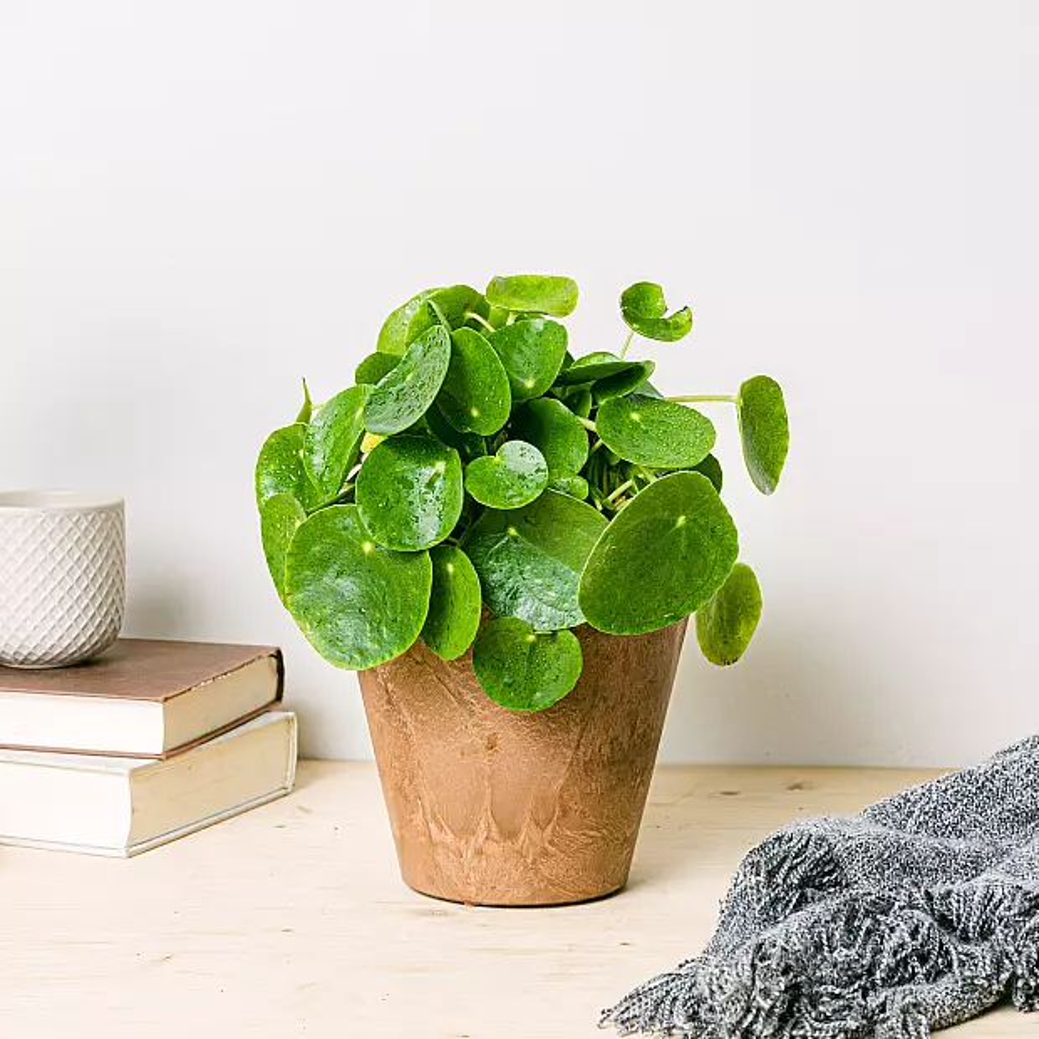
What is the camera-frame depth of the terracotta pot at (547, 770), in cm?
160.7
